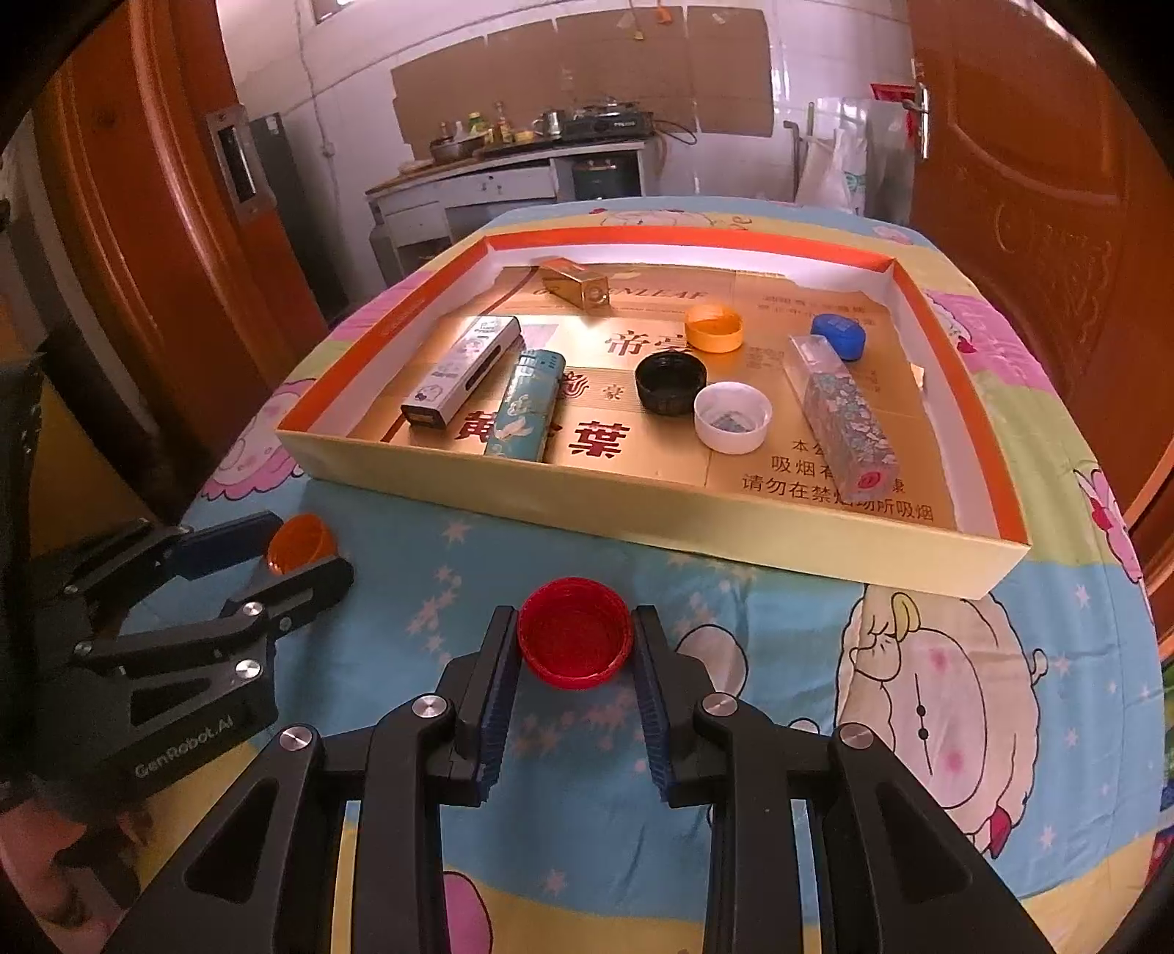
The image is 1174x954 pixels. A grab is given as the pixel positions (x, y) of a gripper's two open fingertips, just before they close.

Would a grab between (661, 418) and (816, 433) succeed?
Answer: No

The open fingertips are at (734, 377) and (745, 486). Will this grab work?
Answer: Yes

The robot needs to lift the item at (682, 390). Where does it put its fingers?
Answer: [[624, 369], [787, 459]]

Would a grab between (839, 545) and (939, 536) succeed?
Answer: No

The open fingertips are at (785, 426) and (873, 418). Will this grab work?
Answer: Yes

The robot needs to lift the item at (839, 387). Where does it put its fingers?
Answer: [[776, 357], [882, 504]]

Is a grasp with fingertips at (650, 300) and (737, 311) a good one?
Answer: No

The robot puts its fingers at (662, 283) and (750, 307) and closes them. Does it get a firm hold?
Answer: No

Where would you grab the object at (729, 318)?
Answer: [[663, 334], [762, 342]]

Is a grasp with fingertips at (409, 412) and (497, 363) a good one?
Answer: No

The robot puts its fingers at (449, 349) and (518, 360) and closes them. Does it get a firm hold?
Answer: Yes

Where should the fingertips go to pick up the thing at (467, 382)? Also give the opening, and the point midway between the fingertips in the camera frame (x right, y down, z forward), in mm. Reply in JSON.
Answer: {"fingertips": [[434, 351], [544, 352]], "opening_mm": 69, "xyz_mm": [-50, -81, 230]}

